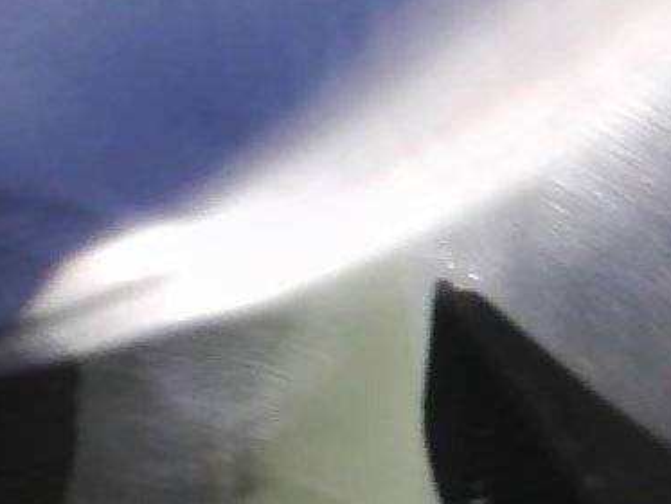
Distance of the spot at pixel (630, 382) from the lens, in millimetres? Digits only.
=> 272
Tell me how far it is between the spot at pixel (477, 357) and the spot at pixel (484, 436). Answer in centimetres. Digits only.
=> 1.7
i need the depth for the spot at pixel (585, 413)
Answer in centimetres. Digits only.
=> 9.1
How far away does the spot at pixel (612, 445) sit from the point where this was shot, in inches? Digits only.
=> 3.3
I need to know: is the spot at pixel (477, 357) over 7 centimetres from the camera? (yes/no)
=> Yes.
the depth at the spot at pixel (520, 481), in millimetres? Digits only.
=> 79
